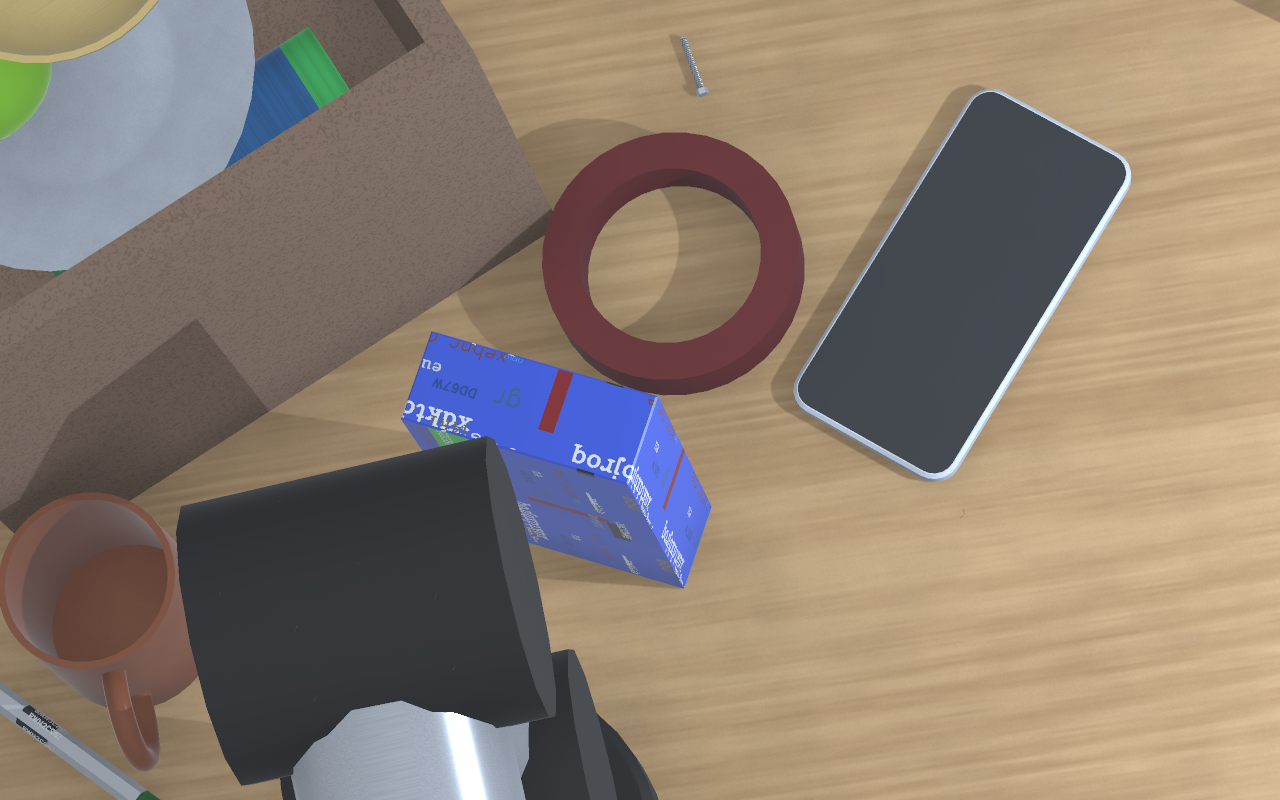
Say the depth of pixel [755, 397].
approx. 6.5 feet
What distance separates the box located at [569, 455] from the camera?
approx. 5.9 feet
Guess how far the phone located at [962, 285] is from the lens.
approx. 6.5 feet
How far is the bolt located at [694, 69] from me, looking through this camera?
approx. 6.6 feet
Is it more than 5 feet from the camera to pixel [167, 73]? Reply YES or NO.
YES
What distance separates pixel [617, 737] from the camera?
approx. 6.3 feet
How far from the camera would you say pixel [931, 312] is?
approx. 6.5 feet
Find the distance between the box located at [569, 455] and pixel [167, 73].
approx. 0.9 feet
